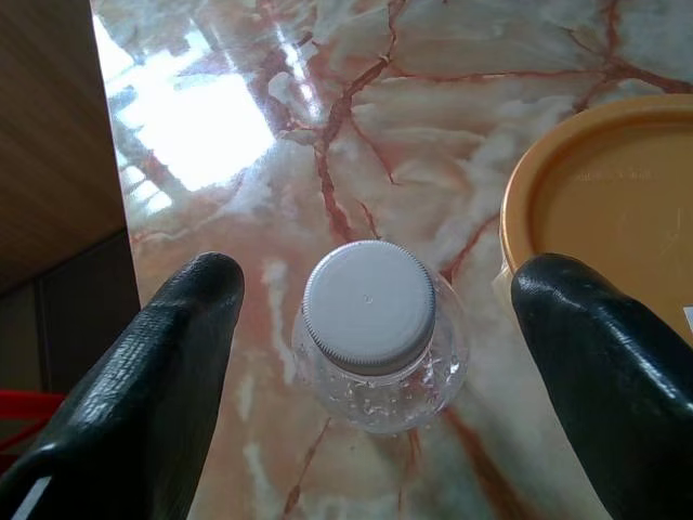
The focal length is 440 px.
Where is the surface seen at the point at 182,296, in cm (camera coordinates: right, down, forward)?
(-3.1, 0.8, 8.0)

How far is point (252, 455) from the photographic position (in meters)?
0.202

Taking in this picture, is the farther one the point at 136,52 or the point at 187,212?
the point at 136,52

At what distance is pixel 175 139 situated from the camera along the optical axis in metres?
0.334

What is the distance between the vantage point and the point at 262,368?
8.77 inches

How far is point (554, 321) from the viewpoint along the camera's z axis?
0.084m

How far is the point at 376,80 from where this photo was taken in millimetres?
312

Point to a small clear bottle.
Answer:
(374, 325)

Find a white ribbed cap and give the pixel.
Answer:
[367,300]

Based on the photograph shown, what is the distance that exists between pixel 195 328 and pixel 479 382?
154mm

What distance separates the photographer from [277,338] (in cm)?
23.0

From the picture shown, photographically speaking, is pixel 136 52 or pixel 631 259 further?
pixel 136 52

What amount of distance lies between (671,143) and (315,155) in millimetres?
191

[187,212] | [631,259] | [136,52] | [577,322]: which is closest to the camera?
[577,322]

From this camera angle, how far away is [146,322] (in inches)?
2.78

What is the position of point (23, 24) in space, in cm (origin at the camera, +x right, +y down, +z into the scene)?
(-61.6, -42.7, 82.1)

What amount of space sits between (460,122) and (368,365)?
225 millimetres

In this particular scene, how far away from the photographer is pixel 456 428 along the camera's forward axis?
0.617ft

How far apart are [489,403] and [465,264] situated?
0.070 m
